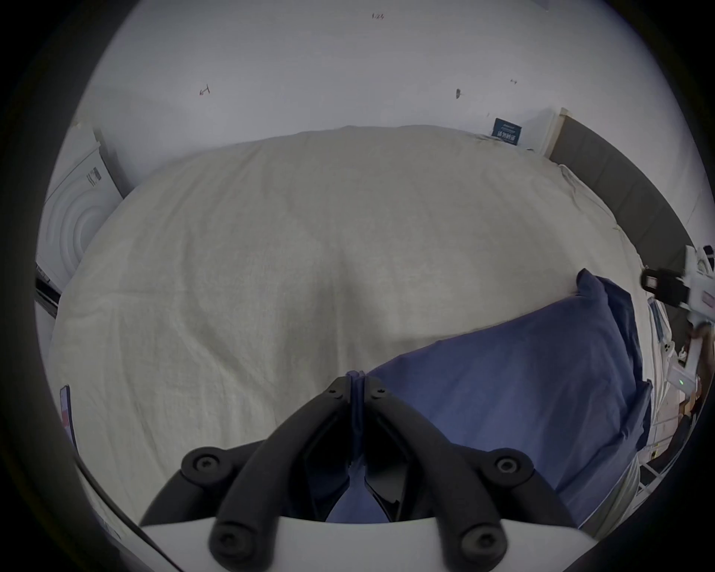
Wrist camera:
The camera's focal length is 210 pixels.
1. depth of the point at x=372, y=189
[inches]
I'd say 13.4in.
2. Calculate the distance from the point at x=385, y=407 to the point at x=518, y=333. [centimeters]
My estimate is 21.6cm.
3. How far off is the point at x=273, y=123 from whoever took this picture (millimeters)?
I'd say 607mm.
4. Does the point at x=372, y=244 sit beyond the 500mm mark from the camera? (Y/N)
N
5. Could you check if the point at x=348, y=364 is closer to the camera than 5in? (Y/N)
N
